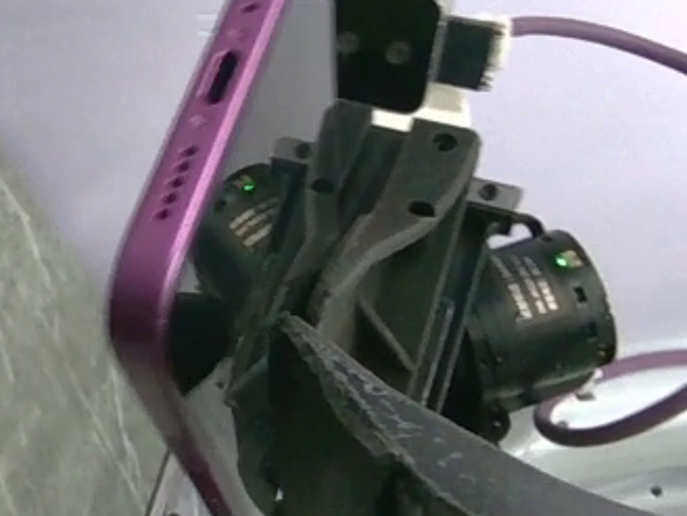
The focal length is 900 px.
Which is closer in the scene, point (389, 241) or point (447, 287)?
point (389, 241)

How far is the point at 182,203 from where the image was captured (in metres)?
0.109

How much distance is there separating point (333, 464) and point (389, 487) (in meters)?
0.017

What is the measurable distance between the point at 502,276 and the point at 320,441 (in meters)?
0.245

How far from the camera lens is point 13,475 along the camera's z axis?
1.635 feet

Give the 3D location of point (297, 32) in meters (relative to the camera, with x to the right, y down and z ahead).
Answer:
(-0.007, -0.035, 0.140)

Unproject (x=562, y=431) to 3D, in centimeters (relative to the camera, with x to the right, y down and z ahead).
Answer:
(8.9, 7.3, 41.4)

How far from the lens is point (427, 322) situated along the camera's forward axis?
266 mm

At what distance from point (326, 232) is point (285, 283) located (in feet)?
0.122

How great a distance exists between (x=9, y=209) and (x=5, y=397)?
184mm

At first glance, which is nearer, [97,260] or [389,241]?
[389,241]

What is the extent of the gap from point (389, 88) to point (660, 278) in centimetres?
55.6

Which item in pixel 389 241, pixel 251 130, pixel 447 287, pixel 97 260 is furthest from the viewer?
pixel 97 260

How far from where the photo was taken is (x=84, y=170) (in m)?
0.756

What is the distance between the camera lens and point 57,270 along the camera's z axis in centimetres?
68.3

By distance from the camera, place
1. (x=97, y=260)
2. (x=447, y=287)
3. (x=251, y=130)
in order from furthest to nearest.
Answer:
(x=97, y=260)
(x=447, y=287)
(x=251, y=130)

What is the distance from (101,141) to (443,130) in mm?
519

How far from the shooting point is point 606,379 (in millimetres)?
448

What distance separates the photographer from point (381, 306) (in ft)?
0.850

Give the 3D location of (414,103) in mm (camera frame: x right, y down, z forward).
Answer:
(23, -53, 323)

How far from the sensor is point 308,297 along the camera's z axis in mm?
201

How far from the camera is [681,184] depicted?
790 mm
